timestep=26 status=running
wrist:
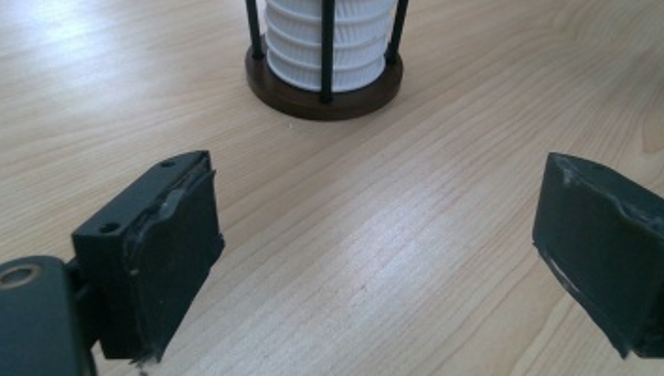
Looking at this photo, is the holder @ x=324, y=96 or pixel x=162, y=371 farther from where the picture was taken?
The more distant is the holder @ x=324, y=96.
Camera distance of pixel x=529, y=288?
It's about 183 millimeters away.
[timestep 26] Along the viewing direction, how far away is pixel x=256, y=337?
165 millimeters.
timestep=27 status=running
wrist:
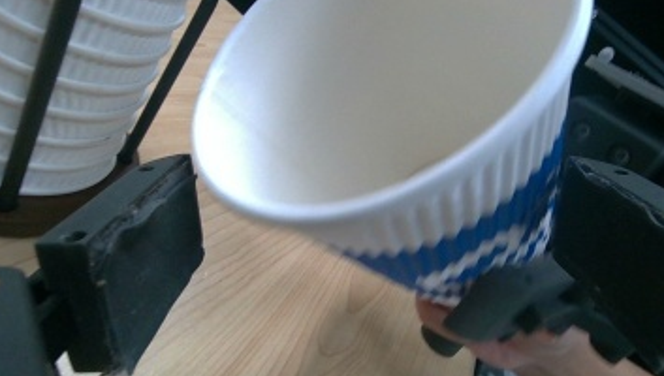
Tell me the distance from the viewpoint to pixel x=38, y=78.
About 138 millimeters.
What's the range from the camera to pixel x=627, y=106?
Estimated at 161 millimeters.
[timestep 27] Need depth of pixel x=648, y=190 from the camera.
Depth: 71 millimeters.
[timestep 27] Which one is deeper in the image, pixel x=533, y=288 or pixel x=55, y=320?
I'd go with pixel x=533, y=288.
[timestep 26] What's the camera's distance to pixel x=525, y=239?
200 millimeters.
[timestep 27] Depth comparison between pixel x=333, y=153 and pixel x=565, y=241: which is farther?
I'd go with pixel x=333, y=153.
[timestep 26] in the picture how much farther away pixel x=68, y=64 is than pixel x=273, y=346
by 115 millimeters
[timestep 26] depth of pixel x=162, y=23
It's roughly 320 millimeters from the lens.
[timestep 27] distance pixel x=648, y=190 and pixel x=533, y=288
Estimated: 39 millimeters.
